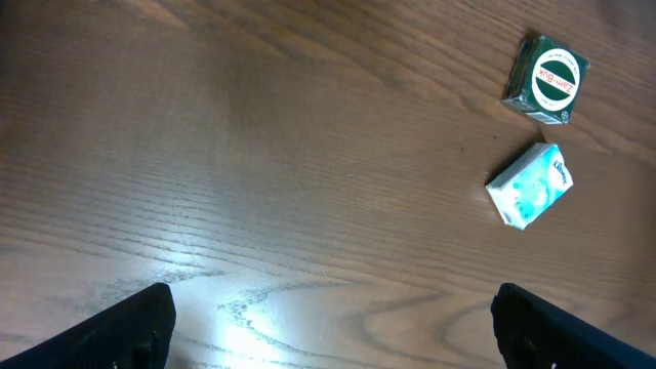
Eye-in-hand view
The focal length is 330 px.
For a 100 mm opening, is the green pack narrow enough? Write 1 for yes and 0 for no. -> 1
